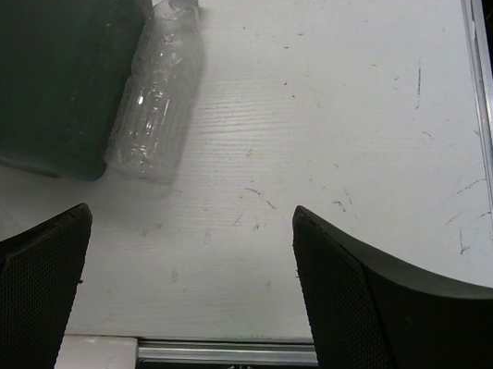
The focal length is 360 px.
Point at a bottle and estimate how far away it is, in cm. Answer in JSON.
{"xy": [151, 129], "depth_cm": 32.6}
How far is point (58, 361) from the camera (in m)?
0.350
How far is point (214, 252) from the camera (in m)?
0.359
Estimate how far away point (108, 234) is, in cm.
36.9
